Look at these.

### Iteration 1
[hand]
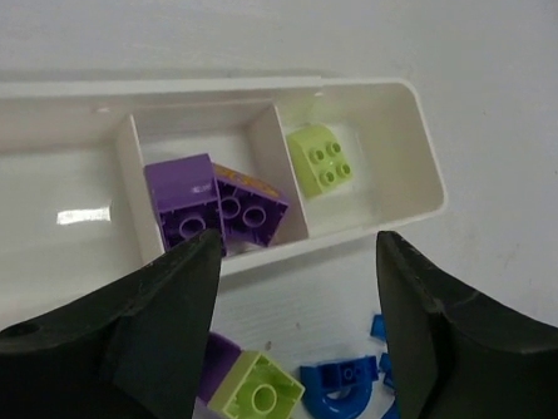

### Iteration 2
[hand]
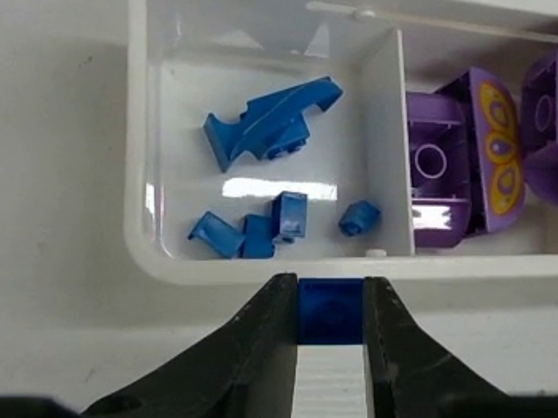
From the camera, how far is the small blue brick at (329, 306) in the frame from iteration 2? 14.2 cm
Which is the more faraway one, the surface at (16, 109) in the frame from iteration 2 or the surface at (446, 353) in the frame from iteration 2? the surface at (16, 109) in the frame from iteration 2
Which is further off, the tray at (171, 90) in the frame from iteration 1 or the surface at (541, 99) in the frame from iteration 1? the surface at (541, 99) in the frame from iteration 1
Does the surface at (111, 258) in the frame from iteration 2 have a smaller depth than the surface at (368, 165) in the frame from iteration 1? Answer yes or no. yes
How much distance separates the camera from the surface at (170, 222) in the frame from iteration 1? 24.9 cm
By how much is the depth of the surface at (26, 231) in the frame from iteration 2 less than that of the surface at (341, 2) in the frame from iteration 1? 18.4 cm
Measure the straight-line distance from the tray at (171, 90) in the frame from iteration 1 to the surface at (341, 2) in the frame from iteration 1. 22.5 cm
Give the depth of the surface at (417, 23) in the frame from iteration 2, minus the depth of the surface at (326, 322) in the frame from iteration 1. -11.3 cm
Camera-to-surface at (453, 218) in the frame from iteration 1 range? 41.4 cm
